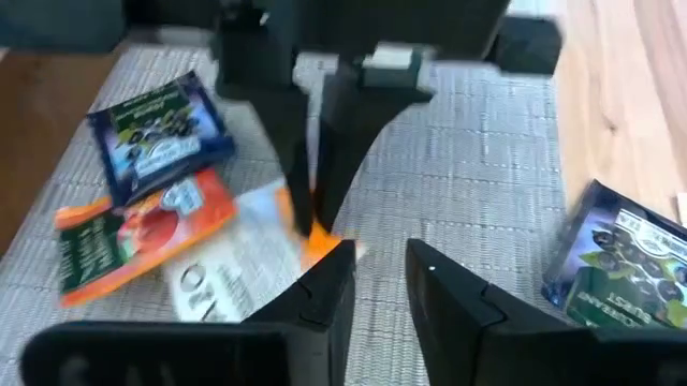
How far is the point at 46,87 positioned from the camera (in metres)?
0.176

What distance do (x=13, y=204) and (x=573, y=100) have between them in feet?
0.990

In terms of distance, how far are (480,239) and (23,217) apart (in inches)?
8.99

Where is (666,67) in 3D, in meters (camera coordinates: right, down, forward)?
(0.191, -0.078, 0.207)

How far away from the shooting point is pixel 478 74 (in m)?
0.207

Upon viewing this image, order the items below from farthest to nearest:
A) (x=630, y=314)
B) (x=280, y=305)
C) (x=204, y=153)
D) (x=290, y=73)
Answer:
(x=204, y=153), (x=630, y=314), (x=290, y=73), (x=280, y=305)

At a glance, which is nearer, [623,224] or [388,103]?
[388,103]

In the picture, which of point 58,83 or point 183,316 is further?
point 58,83

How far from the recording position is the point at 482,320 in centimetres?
6.2

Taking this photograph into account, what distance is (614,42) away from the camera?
0.215 meters

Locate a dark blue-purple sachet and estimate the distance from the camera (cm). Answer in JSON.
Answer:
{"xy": [161, 135], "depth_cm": 18.4}

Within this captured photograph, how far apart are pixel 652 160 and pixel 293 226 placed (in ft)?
0.627

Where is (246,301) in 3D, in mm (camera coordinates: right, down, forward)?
(-44, 47, 153)

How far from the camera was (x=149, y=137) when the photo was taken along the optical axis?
0.183 meters

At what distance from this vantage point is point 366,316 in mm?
155

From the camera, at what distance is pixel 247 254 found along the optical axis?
0.162 m

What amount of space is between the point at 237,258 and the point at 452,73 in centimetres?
16.1

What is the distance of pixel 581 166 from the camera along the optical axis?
0.182 metres
